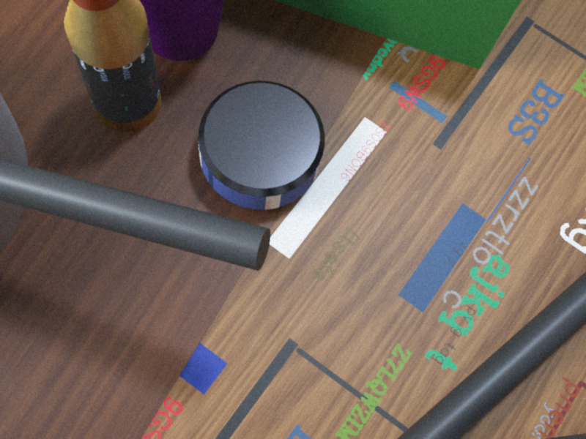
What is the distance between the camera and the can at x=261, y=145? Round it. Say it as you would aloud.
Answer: Fifty-one centimetres
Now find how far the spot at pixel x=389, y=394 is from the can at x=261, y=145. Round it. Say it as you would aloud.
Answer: Eighteen centimetres
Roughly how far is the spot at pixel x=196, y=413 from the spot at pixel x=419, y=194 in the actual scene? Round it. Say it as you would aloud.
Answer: Twenty-one centimetres
